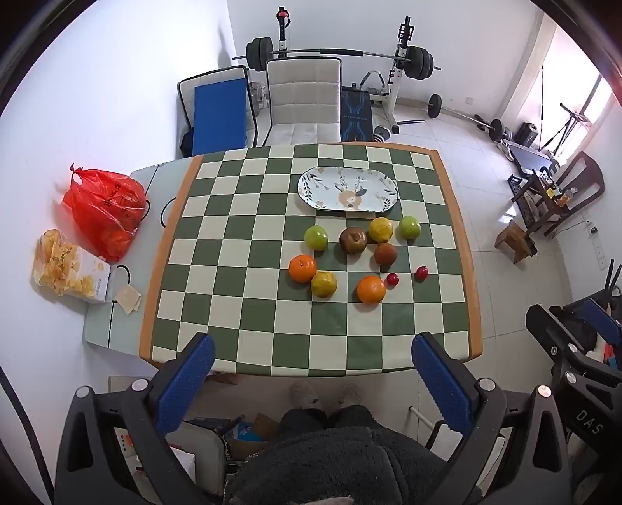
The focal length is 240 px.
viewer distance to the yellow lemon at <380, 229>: 0.540 m.
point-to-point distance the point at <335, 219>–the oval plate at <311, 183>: 0.133 m.
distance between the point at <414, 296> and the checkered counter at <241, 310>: 0.406 m.
